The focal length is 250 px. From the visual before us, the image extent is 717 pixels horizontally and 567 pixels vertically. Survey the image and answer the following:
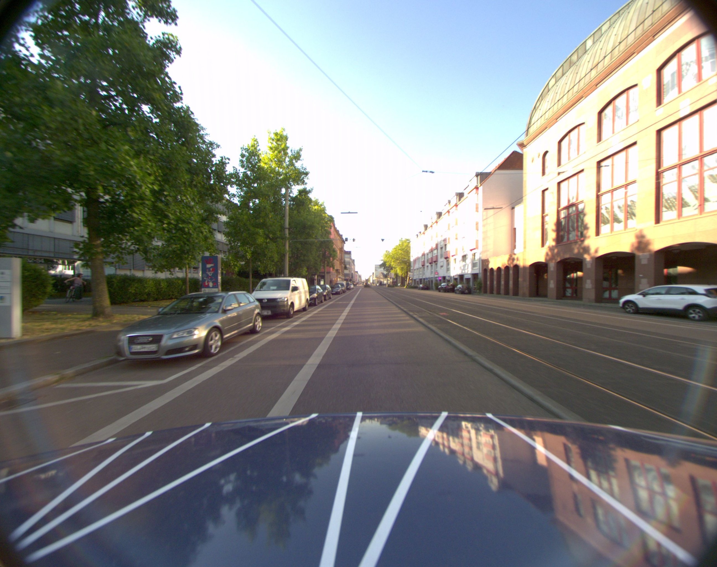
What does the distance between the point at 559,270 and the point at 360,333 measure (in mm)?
21536

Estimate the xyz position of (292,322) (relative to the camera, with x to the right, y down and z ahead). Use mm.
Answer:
(-2999, 1603, 11136)

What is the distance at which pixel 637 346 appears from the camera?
7.72m

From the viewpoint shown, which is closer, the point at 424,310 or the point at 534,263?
the point at 424,310

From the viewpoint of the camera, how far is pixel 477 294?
146ft

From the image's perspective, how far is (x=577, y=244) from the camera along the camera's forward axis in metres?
20.2

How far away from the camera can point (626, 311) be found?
14.1m

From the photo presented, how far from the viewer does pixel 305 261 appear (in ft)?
107

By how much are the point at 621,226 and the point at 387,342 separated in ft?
63.6

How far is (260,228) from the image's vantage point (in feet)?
66.0

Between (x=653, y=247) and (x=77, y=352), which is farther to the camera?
(x=653, y=247)

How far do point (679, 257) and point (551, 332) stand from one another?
12805mm

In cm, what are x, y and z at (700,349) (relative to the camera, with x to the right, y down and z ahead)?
(1059, 196, 782)

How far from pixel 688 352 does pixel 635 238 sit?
12.2 meters

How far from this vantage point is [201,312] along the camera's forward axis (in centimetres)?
714

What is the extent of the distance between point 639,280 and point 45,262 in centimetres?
3683

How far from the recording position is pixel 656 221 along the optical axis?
578 inches

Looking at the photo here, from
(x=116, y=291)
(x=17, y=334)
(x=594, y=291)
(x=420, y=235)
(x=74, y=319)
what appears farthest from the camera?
(x=420, y=235)

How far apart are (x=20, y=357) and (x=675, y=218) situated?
26.8 m

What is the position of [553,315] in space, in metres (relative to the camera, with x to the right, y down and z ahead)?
(13.17, 1.96, 17.18)

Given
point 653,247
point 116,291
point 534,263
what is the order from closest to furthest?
point 116,291
point 653,247
point 534,263

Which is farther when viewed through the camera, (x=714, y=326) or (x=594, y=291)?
(x=594, y=291)

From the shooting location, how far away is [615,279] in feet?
66.7
